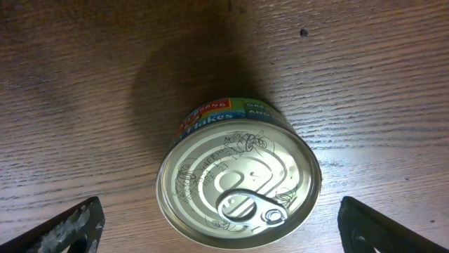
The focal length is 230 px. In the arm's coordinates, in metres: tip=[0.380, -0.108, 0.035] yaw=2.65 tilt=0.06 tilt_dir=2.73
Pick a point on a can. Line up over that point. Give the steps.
Can: at (239, 183)
Spot straight below the gripper: (220, 190)
Gap right in the image ≈ 0.008 m
Gap up in the image ≈ 0.003 m
Image right, in the arm's axes = (cos(yaw), sin(yaw)) = (cos(2.65), sin(2.65)) = (-0.882, 0.472)
Image up, in the arm's axes = (-sin(yaw), cos(yaw)) = (-0.472, -0.882)
Move = gap right × image right + gap up × image up = 0.008 × (-0.882, 0.472) + 0.003 × (-0.472, -0.882) = (-0.008, 0.001) m
Goal = tip + move = (0.380, -0.108) + (-0.008, 0.001) = (0.372, -0.107) m
Length of the move = √((-0.008)² + 0.001²) = 0.008 m
Already lined up (within 0.02 m)? 0.008 < 0.02, so yes
